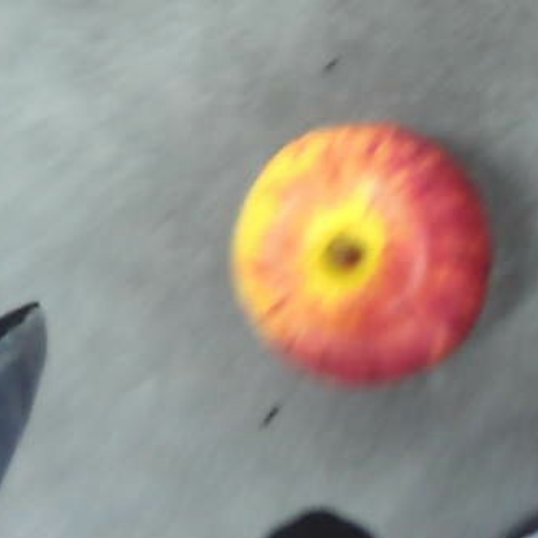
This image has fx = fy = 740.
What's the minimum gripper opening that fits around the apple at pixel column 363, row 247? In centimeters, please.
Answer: Approximately 7.0 centimeters
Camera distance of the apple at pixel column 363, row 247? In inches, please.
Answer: Approximately 7.4 inches
